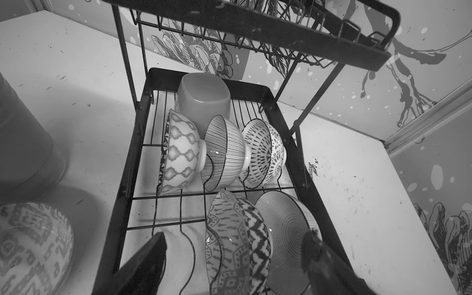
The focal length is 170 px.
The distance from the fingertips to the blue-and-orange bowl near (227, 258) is 16.5cm.
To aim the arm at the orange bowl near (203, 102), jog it 4.9cm left and 2.3cm up.
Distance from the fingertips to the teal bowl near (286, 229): 15.3cm.
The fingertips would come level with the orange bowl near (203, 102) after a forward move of 21.6cm.
